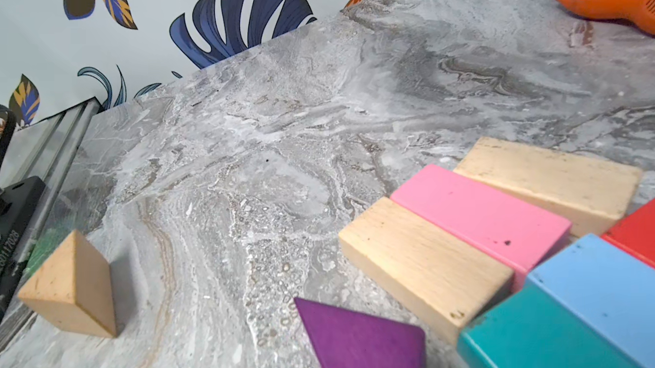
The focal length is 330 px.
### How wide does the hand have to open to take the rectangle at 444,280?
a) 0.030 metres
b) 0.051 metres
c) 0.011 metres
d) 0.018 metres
a)

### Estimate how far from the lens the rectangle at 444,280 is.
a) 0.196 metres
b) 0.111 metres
b)

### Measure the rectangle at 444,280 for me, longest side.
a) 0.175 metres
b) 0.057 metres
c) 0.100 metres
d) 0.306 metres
b)

